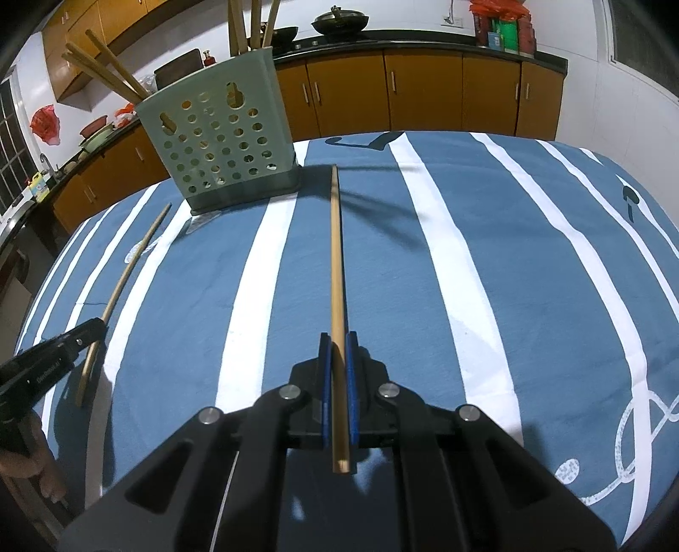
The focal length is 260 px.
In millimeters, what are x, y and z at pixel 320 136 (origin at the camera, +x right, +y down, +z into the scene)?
(-94, -760, 1273)

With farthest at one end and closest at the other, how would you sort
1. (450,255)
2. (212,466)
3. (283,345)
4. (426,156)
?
(426,156), (450,255), (283,345), (212,466)

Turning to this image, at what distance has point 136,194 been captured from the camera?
35.1cm

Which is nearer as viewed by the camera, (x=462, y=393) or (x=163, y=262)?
(x=462, y=393)

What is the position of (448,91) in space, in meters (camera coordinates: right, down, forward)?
(0.585, -0.976, 1.020)

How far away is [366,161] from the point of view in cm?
26.8

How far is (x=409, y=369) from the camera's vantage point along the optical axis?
0.404ft

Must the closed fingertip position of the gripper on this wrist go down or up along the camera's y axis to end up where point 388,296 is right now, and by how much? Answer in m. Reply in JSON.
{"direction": "up", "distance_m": 0.025}

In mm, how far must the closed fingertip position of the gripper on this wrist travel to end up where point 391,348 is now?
27

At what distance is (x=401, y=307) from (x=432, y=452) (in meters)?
0.104

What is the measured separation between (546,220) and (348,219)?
18.4 cm

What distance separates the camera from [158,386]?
132 mm

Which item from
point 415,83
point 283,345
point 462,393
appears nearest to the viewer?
point 462,393

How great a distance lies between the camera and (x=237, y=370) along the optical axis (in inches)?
5.34

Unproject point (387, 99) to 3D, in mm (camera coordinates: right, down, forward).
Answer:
(255, -911, 1096)

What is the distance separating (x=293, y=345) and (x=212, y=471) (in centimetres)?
9.9

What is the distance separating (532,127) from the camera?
42.35 inches

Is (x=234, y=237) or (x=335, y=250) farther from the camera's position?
(x=234, y=237)

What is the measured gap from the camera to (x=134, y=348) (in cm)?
15.4

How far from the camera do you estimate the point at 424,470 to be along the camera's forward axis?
43 millimetres

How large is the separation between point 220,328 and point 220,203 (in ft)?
0.502

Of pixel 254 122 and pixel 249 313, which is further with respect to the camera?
pixel 254 122

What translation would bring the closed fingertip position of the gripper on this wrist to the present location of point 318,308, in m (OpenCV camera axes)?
(-0.013, -0.017, 0.026)

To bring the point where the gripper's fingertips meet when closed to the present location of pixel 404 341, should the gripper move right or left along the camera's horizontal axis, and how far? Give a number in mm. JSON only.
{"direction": "right", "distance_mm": 35}

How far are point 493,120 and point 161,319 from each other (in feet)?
5.527

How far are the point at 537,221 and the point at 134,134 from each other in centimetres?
191.5

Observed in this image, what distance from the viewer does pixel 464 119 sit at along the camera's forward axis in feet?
3.733
